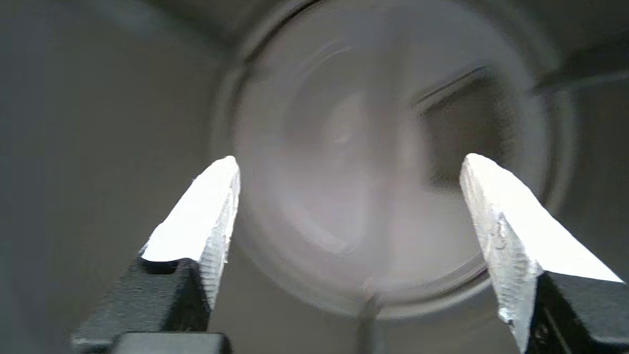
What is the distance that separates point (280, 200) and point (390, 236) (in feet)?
0.744

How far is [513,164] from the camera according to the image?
63.3cm

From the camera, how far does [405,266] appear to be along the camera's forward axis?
68.4 cm

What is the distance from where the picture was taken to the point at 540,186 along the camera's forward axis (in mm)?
614

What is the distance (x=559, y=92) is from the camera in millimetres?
567

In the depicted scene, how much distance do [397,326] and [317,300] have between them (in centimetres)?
16.2

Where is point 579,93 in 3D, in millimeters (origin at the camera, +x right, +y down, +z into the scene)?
(427, -135, 553)

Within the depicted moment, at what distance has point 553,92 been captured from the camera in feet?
1.884

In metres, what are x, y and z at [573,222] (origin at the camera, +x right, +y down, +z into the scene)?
(0.441, 0.078, 0.585)

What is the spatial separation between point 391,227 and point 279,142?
0.906 ft

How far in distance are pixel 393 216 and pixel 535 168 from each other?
0.874 ft

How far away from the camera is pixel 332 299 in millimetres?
698

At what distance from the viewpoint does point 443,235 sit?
2.215 ft

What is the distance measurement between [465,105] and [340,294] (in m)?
0.438

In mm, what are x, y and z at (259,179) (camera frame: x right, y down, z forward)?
(-108, 5, 699)

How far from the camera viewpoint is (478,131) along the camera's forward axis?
2.154 ft

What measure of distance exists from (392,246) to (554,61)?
0.423 metres

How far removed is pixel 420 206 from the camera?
679 mm
